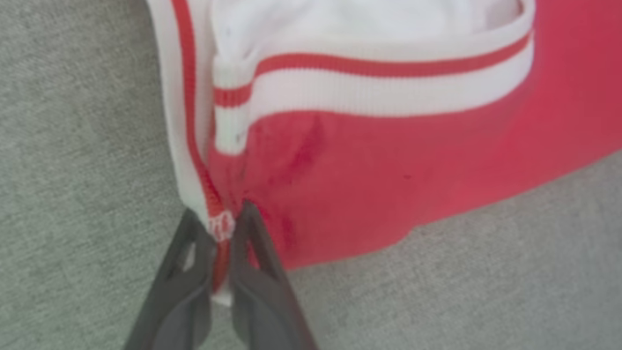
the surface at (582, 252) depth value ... 16.5 centimetres
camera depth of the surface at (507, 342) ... 15.9 centimetres
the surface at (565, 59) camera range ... 14.8 centimetres
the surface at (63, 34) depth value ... 10.6 centimetres
